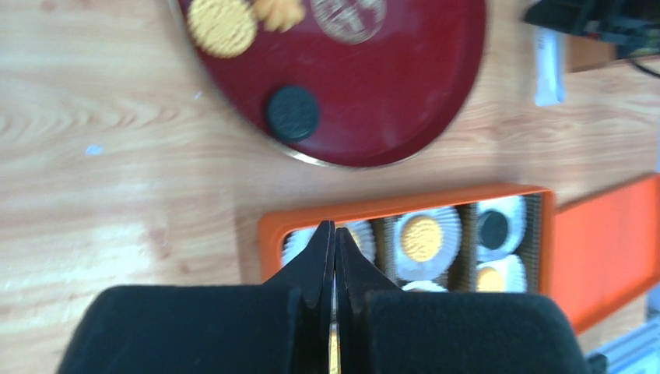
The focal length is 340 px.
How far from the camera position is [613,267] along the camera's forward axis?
21.86 inches

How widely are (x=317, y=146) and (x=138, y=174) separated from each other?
0.14 meters

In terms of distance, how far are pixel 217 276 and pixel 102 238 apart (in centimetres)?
8.9

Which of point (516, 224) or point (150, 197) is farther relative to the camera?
point (516, 224)

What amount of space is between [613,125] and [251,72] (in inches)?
21.70

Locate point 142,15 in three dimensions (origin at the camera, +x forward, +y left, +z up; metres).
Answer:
(0.240, 0.140, 0.127)

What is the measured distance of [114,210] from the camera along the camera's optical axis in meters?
0.25

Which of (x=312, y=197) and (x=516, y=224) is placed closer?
(x=312, y=197)

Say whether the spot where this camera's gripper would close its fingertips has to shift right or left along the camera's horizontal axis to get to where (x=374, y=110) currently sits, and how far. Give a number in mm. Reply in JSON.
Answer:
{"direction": "right", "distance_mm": 38}

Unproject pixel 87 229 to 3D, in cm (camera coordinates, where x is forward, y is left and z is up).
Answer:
(24.0, 18.0, -2.8)

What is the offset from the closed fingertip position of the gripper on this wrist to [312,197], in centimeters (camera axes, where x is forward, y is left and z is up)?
(16.3, 2.1, 1.2)

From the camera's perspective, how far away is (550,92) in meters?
0.42

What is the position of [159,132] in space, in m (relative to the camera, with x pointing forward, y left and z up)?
(0.254, 0.134, 0.044)

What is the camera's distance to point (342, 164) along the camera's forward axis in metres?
0.31

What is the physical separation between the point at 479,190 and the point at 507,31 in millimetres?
198

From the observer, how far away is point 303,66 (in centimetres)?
29.1

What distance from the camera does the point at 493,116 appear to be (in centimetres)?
40.0

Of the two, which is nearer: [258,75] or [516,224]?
[258,75]

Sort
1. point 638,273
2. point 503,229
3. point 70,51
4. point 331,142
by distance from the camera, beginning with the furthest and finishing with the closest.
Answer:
point 638,273 > point 503,229 > point 331,142 > point 70,51

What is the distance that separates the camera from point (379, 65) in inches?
12.71

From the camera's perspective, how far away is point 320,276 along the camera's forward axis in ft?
0.29

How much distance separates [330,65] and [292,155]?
0.09m

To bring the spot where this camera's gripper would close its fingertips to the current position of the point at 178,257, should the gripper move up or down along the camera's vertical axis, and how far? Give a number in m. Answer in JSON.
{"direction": "down", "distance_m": 0.035}

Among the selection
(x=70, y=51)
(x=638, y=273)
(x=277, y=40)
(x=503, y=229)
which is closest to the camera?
(x=70, y=51)

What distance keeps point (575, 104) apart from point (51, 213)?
1.960ft

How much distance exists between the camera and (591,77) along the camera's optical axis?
474 mm

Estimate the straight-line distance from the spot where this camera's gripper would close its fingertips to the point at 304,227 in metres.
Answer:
0.10
